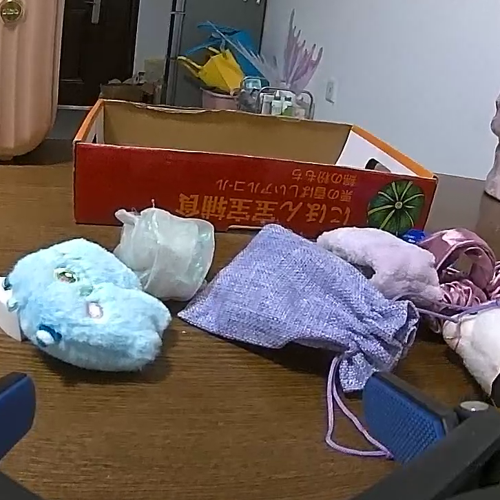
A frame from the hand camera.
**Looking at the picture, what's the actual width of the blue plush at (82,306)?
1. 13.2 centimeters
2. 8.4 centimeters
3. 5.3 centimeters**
2

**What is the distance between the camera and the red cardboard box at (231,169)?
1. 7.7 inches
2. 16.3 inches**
2

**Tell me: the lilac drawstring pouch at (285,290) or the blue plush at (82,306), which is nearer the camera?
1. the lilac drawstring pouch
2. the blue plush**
2

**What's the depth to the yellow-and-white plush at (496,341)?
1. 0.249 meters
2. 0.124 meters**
1

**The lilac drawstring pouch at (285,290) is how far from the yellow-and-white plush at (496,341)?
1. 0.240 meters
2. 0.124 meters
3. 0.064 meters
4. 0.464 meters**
2

